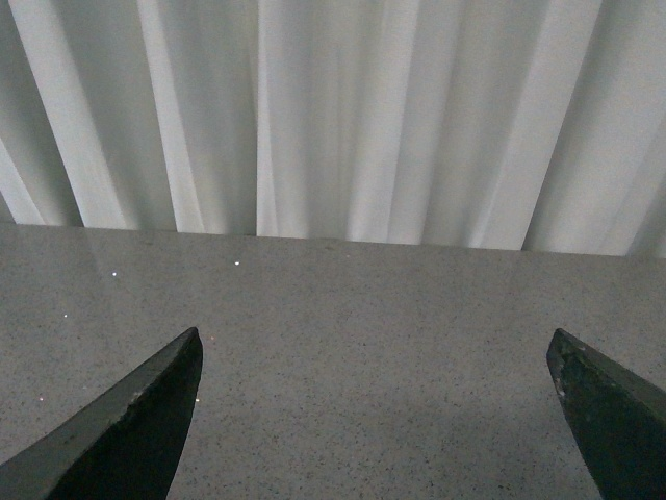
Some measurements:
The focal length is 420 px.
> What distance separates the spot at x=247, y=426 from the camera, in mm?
about 381 mm
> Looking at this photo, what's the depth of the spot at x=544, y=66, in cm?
about 50.7 cm
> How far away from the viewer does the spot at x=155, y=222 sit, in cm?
about 71.4 cm
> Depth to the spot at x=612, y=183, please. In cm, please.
about 59.4 cm
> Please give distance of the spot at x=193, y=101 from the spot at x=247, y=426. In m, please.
about 0.417 m
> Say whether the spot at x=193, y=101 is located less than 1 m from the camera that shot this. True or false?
true
